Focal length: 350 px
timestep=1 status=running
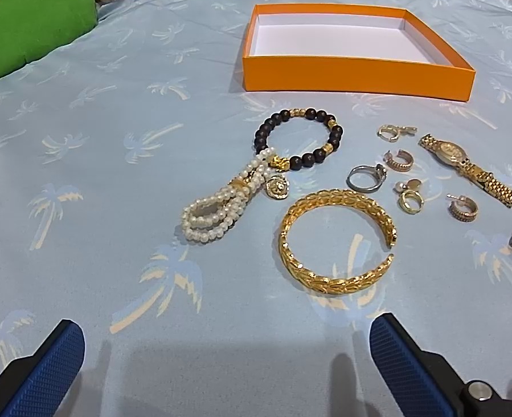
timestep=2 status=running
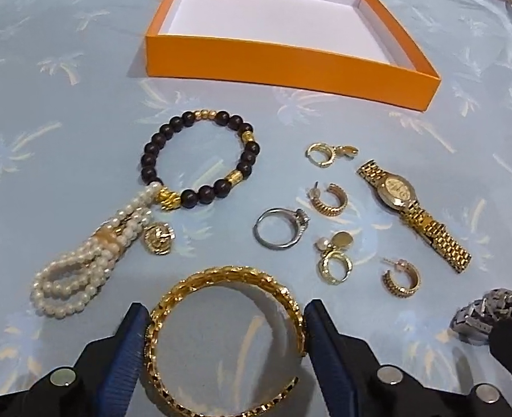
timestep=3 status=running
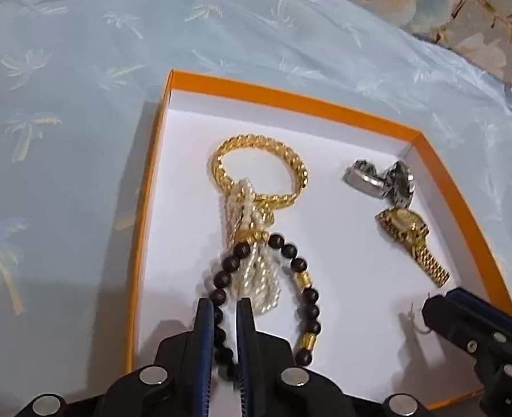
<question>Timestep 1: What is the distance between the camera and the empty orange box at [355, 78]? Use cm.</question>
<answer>26.8</answer>
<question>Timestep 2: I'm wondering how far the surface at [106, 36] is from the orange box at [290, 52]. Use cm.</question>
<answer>15.5</answer>
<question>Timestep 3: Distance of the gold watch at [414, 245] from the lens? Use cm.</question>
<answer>20.5</answer>
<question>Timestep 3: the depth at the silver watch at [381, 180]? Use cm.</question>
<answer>23.5</answer>
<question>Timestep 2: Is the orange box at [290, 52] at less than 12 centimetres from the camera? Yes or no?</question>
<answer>no</answer>
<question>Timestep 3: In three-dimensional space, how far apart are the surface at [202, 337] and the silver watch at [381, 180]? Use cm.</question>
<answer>18.3</answer>
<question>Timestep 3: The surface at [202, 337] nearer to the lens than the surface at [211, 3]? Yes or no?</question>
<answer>yes</answer>
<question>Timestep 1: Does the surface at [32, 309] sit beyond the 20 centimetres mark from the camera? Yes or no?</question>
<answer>no</answer>
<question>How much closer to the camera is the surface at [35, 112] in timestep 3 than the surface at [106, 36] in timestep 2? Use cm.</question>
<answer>5.5</answer>
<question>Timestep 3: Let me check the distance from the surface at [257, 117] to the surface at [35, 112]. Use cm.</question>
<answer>15.5</answer>
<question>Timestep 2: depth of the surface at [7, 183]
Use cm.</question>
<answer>14.8</answer>
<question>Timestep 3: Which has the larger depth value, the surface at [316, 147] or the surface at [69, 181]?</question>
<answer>surface at [316, 147]</answer>
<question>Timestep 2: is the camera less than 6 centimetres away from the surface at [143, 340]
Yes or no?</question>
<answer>no</answer>
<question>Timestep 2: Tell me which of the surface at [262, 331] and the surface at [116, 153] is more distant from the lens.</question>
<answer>surface at [116, 153]</answer>
